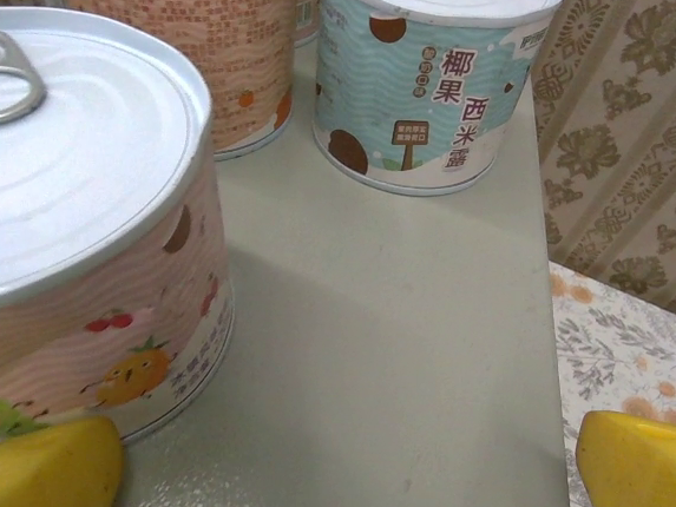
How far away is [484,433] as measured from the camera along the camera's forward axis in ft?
0.367

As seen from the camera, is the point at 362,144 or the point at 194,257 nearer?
the point at 194,257

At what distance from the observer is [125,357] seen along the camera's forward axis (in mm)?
81

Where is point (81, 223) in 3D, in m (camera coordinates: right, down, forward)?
(-0.035, -0.004, 0.063)

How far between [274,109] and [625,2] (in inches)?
16.66

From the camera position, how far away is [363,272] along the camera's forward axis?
5.52 inches

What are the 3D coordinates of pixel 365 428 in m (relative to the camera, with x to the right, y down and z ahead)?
(0.007, 0.042, 0.110)

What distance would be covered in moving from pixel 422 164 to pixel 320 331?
0.222ft

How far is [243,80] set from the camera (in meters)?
0.148

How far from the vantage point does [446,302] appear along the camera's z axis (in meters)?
0.136

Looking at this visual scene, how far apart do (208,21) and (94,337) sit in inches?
3.79

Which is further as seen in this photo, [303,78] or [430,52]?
[303,78]

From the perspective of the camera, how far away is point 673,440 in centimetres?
7.5

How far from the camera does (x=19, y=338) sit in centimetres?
6.3

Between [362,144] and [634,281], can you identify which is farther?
[634,281]

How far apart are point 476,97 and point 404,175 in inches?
1.37

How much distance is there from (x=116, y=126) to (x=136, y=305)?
29 mm

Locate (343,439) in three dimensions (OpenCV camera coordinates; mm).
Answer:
(1, 44, 108)

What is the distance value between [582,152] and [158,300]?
563 millimetres

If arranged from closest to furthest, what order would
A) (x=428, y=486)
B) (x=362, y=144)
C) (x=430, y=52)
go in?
1. (x=428, y=486)
2. (x=430, y=52)
3. (x=362, y=144)

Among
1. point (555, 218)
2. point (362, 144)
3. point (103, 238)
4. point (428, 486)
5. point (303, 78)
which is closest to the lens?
point (103, 238)

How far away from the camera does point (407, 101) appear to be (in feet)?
0.458

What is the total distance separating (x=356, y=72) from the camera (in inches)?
5.44
